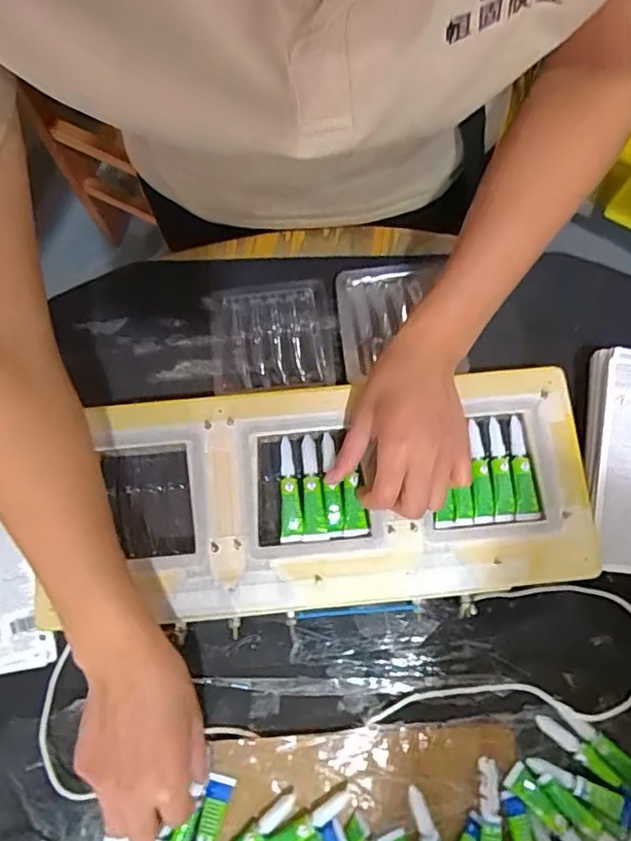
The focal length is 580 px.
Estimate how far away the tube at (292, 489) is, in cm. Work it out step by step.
Endpoints: (288, 437), (288, 543)
Actual span ≈ 8.3 cm
Span in the image = 543 - 437 = 106 px
Distance from the camera = focal length × actual span / span in the image = 580 × 8.3 / 106 = 45.4 cm
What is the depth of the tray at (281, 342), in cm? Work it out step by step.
Endpoints: (210, 336), (337, 336)
Actual span ≈ 11.3 cm
Span in the image = 337 - 210 = 127 px
Distance from the camera = focal length × actual span / span in the image = 580 × 11.3 / 127 = 51.6 cm
